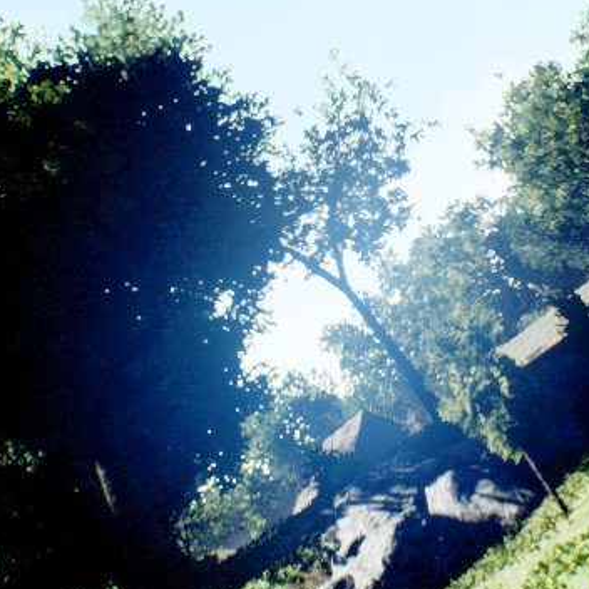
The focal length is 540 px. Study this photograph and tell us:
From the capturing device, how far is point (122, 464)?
29.1 metres

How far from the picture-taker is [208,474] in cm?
6828

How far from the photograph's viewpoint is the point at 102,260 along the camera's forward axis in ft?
89.6

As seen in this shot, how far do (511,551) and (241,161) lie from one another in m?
20.0

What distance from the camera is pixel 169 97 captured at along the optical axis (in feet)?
85.2

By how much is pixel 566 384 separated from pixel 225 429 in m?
30.1

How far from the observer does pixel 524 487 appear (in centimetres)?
1559

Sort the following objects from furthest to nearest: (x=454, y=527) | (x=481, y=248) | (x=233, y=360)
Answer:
1. (x=481, y=248)
2. (x=233, y=360)
3. (x=454, y=527)

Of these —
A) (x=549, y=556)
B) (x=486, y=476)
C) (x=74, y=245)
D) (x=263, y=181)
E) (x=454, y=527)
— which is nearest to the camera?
(x=549, y=556)

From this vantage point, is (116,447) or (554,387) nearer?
(554,387)

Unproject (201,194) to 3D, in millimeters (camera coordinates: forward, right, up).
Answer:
(28822, -4784, 5466)

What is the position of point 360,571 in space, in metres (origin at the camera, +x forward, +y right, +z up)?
(13.24, 1.63, -6.27)

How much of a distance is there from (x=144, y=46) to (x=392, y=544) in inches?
851

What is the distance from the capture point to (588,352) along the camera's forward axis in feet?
93.9

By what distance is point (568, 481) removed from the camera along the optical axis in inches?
533

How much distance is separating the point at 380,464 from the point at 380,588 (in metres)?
5.24

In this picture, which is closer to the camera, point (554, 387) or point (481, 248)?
point (554, 387)

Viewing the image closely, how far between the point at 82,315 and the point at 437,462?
58.8 feet

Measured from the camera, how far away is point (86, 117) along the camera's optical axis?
27.3 metres

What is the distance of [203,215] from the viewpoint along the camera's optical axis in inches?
1102

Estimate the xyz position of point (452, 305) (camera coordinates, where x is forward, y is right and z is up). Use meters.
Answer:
(13.35, 4.05, -0.22)

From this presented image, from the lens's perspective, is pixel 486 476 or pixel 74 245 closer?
pixel 486 476

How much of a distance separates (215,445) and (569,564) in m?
40.2
